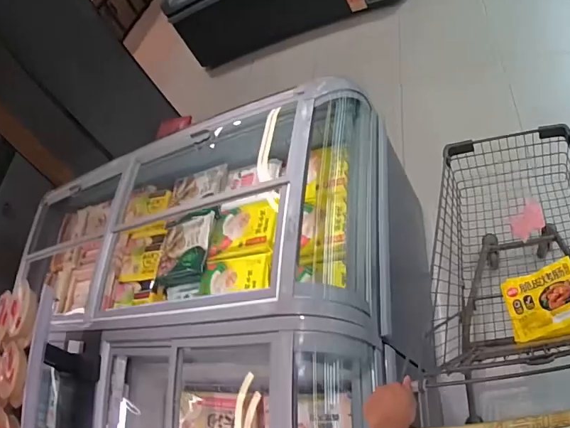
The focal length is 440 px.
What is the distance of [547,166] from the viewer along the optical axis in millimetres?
1095

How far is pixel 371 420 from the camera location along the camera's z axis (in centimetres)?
61.6

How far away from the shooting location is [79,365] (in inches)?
49.45

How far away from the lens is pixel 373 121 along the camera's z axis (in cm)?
136.1

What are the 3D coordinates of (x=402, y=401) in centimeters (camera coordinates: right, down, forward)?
(16.6, 29.2, 61.7)

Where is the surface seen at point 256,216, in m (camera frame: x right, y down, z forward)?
(-0.098, 0.009, 1.506)

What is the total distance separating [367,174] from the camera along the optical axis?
126.0cm

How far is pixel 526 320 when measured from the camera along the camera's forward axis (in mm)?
964

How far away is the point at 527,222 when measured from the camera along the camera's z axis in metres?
1.139

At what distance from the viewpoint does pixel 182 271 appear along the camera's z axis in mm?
1596

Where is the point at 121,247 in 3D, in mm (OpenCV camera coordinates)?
(-759, 142, 1876)

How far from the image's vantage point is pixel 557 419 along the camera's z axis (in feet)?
1.579
